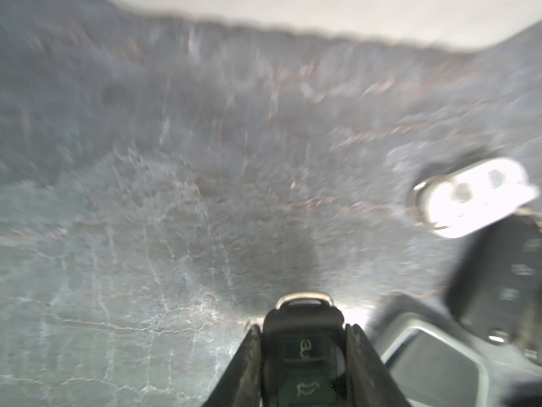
End to end, the car key at (501, 274) spans about 6.9 cm.
